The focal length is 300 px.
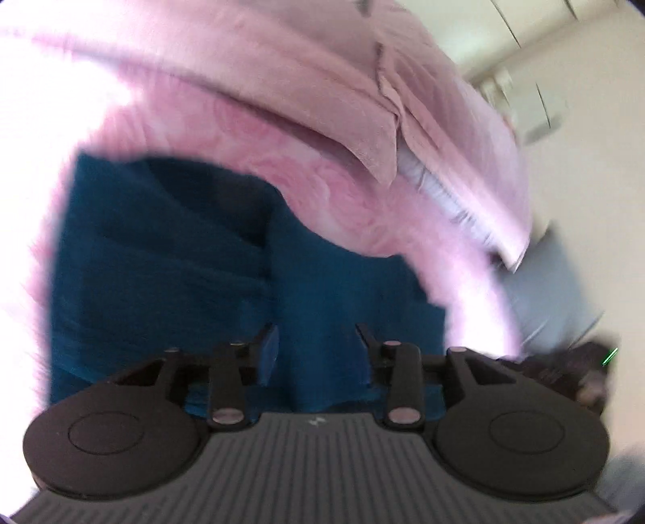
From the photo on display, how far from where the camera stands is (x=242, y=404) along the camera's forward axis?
0.068m

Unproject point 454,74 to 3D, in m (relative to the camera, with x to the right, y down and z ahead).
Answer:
(0.261, -0.370, 0.455)

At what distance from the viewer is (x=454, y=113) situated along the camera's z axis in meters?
0.436

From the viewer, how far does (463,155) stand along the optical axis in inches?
19.11

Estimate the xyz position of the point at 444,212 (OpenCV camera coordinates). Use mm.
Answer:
(283, -123, 637)

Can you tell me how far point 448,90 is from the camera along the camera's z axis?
42.1 cm

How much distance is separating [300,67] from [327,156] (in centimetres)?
13.2

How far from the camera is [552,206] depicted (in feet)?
3.746

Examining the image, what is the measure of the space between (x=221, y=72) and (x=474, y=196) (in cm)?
52.7

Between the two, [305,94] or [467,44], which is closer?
[305,94]

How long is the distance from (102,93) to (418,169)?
0.492 meters

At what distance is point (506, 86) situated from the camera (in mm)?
1328

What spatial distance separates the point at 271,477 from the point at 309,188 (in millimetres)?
316

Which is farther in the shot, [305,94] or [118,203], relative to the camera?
[305,94]

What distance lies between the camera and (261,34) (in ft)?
0.760

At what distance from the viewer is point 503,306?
0.779m

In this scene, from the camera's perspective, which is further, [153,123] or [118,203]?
[153,123]

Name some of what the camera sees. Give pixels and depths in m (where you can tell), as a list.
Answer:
- pink rose-patterned bed cover (315,173): 0.352 m
- grey cushion (552,290): 0.746 m
- dark teal garment (194,258)
- folded pink quilt (363,81): 0.310 m
